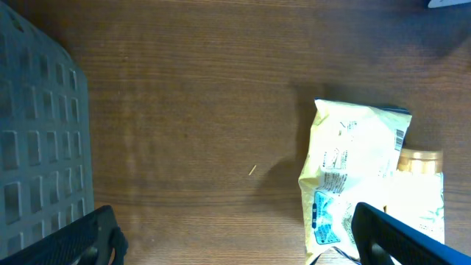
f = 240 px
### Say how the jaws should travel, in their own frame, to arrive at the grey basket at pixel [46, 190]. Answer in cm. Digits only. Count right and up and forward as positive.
-17.3, -7.0, 10.0

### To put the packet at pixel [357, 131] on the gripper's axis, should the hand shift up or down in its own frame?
down

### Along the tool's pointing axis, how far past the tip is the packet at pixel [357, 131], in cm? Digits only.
19.3

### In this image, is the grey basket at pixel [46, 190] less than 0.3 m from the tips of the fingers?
Yep

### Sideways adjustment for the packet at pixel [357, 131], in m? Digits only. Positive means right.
0.148

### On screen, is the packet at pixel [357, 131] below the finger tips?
Nope

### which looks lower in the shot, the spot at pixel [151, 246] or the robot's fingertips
The spot at pixel [151, 246]

